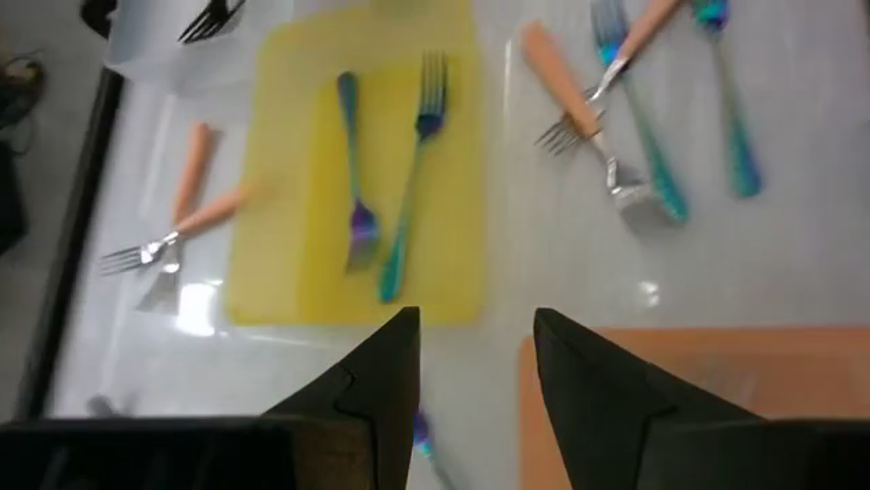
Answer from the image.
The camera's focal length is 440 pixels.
In the wrist camera image, the vertical offset of the iridescent blue fork at [738, 134] from the gripper's pointing line is 3 cm up.
The arm's lateral step to align the jaws with the iridescent blue fork at [738, 134] is 19 cm right.
For the fingertips to be even with the iridescent blue fork at [738, 134], the arm must advance 20 cm.
